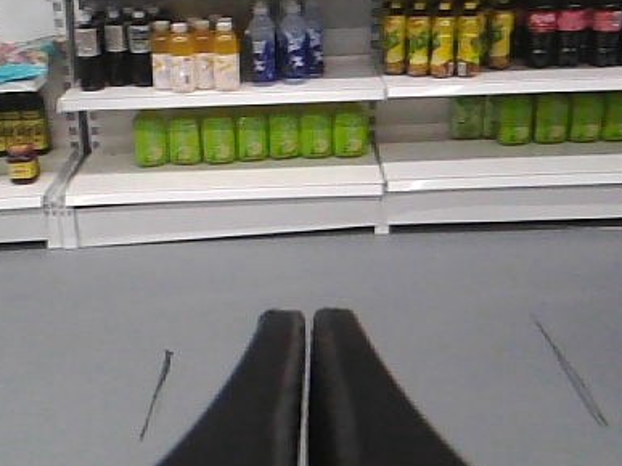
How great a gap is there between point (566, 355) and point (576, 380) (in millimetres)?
84

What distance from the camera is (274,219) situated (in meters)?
2.28

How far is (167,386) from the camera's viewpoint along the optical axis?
5.572ft

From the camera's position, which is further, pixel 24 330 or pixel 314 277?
pixel 314 277

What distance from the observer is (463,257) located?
2161 mm

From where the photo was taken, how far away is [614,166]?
2.31 m

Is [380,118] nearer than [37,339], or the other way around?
[37,339]

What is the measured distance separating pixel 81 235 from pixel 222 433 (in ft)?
7.48

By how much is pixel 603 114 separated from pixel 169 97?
1.31 meters

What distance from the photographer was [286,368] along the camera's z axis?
0.319 ft

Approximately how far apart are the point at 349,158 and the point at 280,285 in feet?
1.80

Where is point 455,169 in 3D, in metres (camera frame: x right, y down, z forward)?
(0.421, -0.186, 2.321)

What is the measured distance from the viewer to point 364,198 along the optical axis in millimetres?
2264

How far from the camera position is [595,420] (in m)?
1.57

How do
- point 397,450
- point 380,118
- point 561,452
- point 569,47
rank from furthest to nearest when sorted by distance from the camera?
point 380,118, point 569,47, point 561,452, point 397,450

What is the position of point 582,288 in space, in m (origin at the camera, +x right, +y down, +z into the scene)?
(0.675, 0.137, 2.011)

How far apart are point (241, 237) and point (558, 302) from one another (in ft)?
2.92

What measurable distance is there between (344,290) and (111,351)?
0.58 metres

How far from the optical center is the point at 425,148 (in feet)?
8.09

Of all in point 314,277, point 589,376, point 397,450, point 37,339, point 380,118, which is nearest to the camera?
point 397,450

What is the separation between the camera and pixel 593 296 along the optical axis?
1970 millimetres

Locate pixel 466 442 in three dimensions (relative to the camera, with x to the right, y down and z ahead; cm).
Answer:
(28.8, 38.8, 152.3)

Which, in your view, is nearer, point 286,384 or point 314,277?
point 286,384
